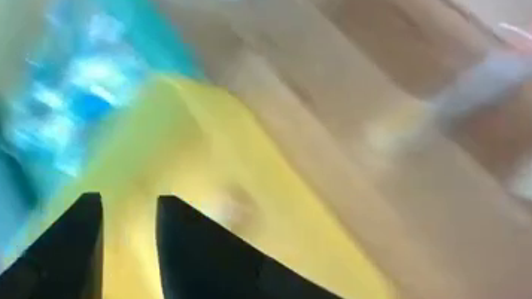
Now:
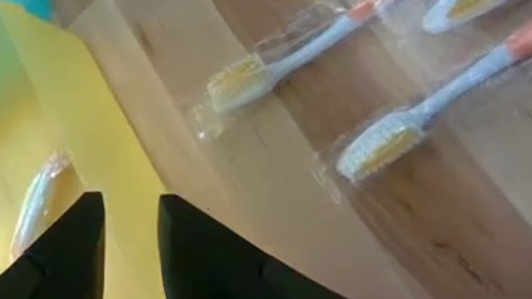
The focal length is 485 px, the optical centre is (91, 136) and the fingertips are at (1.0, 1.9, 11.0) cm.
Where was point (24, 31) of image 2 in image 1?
[199, 101]
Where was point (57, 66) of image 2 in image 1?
[228, 125]
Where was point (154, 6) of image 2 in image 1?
[305, 62]
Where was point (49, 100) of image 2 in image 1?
[221, 150]
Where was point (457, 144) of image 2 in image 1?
out of view
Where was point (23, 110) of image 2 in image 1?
[183, 160]
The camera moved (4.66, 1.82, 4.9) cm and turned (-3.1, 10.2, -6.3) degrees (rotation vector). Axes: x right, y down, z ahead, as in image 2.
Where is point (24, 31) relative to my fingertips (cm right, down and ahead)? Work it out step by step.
Match in image 1: (199, 101)
Lens distortion: small
Corrected for the turn = (199, 101) rotated by (3.1, -10.2, 6.3) degrees = (116, 83)
Parallax in x = 116 - 24 = 92 px
Pixels from centre = 116 - 91 = 25 px
Depth = (focal length × move right - pixels from centre × move ahead) / parallax = (485 × 4.66 - 25 × 4.9) / 92 = (2260.1 - 122.5) / 92 = 2137.6 / 92 = 23.2 cm
Right of the camera = (x - centre x) × depth / focal length = (24 - 91) × 23.2 / 485 = -3.2 cm
Down from the camera = (y - centre y) × depth / focal length = (31 - 136) × 23.2 / 485 = -5.0 cm
From the fingertips = (right, down, depth) - fingertips = (-3.2, -5.0, 23.2) - (1.0, 1.9, 11.0) = (-4.2, -6.9, 12.2) cm
Between the fingers? no
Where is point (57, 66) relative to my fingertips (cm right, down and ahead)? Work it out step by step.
Match in image 1: (228, 125)
Lens distortion: small
Corrected for the turn = (228, 125) rotated by (3.1, -10.2, 6.3) degrees = (140, 109)
Parallax in x = 140 - 57 = 83 px
Pixels from centre = 140 - 91 = 49 px
Depth = (focal length × move right - pixels from centre × move ahead) / parallax = (485 × 4.66 - 49 × 4.9) / 83 = (2260.1 - 240.1) / 83 = 2020 / 83 = 24.3 cm
Right of the camera = (x - centre x) × depth / focal length = (57 - 91) × 24.3 / 485 = -1.7 cm
Down from the camera = (y - centre y) × depth / focal length = (66 - 136) × 24.3 / 485 = -3.5 cm
From the fingertips = (right, down, depth) - fingertips = (-1.7, -3.5, 24.3) - (1.0, 1.9, 11.0) = (-2.7, -5.4, 13.3) cm
Between the fingers? no
